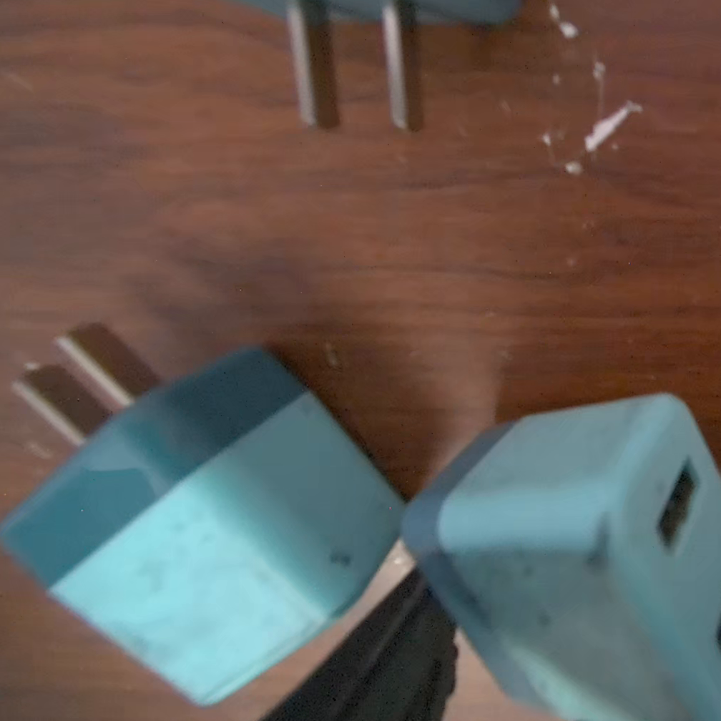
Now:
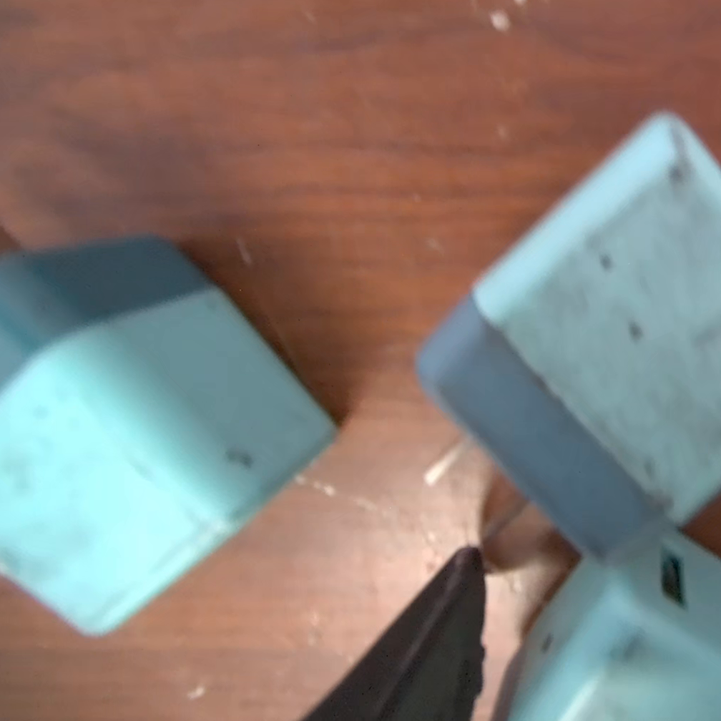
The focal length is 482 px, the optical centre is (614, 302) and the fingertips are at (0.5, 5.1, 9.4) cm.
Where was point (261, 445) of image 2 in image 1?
[355, 543]
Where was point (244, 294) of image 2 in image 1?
[330, 391]
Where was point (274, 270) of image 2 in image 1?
[357, 372]
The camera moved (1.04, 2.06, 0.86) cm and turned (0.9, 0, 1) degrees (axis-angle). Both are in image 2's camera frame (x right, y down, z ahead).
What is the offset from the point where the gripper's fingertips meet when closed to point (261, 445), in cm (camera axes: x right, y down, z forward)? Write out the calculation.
In image 1: (355, 543)
Lens distortion: small
Corrected for the turn = (355, 543) rotated by (-0.9, 0, -1) degrees = (357, 557)
Shift in y = 557 - 445 = 112 px
Pixels from centre = 557 - 302 = 255 px
Depth = (focal length * move down - pixels from centre * move ahead) / shift = (482 * 2.06 - 255 * 0.86) / 112 = (992.92 - 219.3) / 112 = 773.62 / 112 = 6.9 cm
Right of the camera: about -5.1 cm
Down from the camera: about 1.9 cm
Offset = (right, down, depth) - fingertips = (-5.1, 1.9, 6.9) - (0.5, 5.1, 9.4) = (-5.6, -3.2, -2.5) cm
Between the fingers? no
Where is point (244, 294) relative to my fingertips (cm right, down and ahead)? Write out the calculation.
In image 1: (330, 391)
Lens distortion: small
Corrected for the turn = (330, 391) rotated by (-0.9, 0, -1) degrees = (331, 404)
Shift in y = 404 - 294 = 110 px
Pixels from centre = 404 - 302 = 102 px
Depth = (focal length * move down - pixels from centre * move ahead) / shift = (482 * 2.06 - 102 * 0.86) / 110 = (992.92 - 87.72) / 110 = 905.2 / 110 = 8.2 cm
Right of the camera = (x - centre x) * depth / focal length = (244 - 614) * 8.2 / 482 = -6.3 cm
Down from the camera = (y - centre y) * depth / focal length = (294 - 302) * 8.2 / 482 = -0.1 cm
Offset = (right, down, depth) - fingertips = (-6.3, -0.1, 8.2) - (0.5, 5.1, 9.4) = (-6.8, -5.2, -1.2) cm
Between the fingers? no
